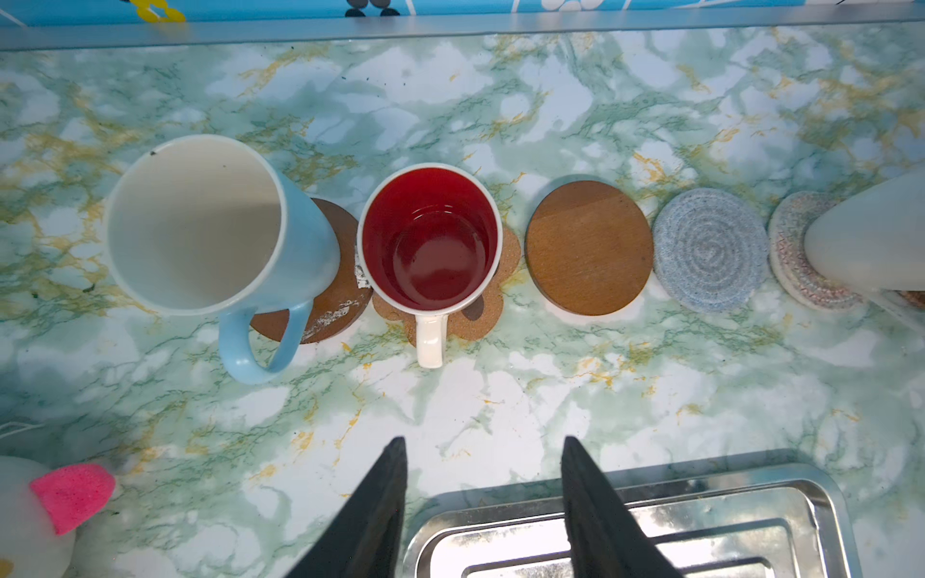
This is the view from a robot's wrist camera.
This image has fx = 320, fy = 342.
- What lateral correction lines the TCP up with the brown disc @ <589, 233> in m? No need to be exact. Tell me briefly.
- Roughly 0.10 metres to the right.
- What's the lateral misalignment of the red-lined mug relative to the jaws in m? No need to be exact. Tell me briefly.
- For the red-lined mug: 0.04 metres to the left.
